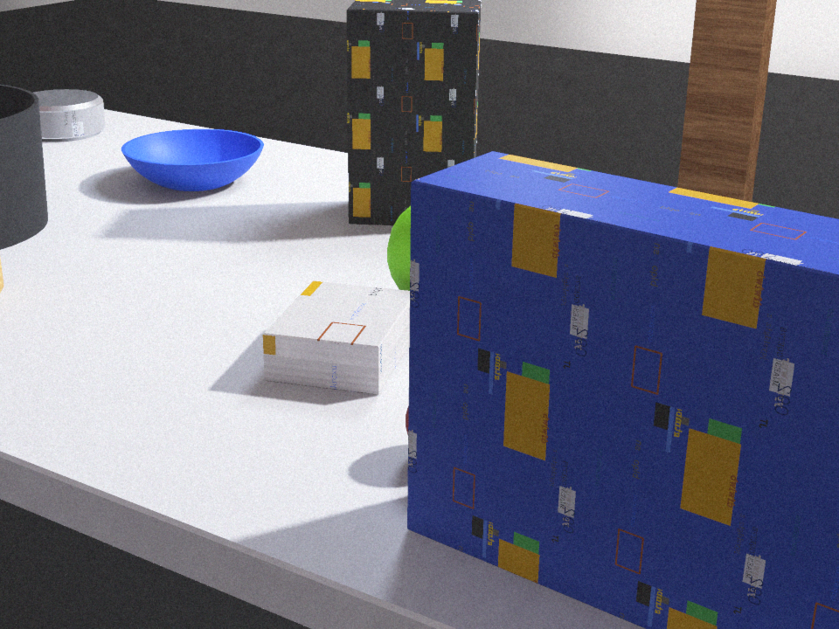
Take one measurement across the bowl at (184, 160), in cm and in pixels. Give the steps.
Actual size: about 10.7 cm
Edge pixels: (127, 160), (256, 160)
Size in pixels = 256 - 127 = 129 px
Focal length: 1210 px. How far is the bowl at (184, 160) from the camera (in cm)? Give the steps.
Distance = focal length * actual size / size in pixels = 1210 * 10.7 / 129 = 100.4 cm
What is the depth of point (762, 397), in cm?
42.3
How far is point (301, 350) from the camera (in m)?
0.68
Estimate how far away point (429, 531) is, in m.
0.54
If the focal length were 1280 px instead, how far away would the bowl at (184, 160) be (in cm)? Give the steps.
Distance = focal length * actual size / size in pixels = 1280 * 10.7 / 129 = 106.2 cm
